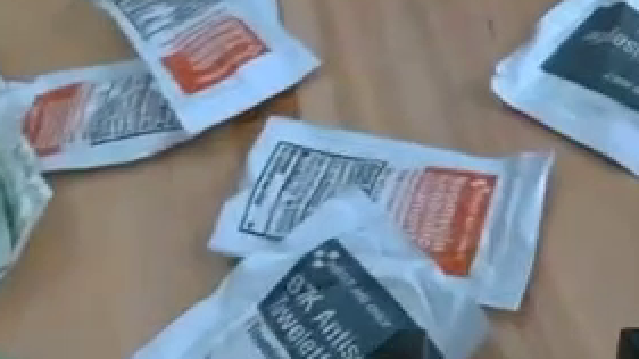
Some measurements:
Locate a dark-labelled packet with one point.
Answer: column 299, row 326
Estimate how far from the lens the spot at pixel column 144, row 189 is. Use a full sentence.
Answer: The spot at pixel column 144, row 189 is at a depth of 167mm.
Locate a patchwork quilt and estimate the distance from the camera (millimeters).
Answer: I can't spot any patchwork quilt.
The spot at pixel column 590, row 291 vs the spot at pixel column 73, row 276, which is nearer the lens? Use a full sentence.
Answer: In the comparison between the spot at pixel column 590, row 291 and the spot at pixel column 73, row 276, the closer to the camera is the spot at pixel column 590, row 291.
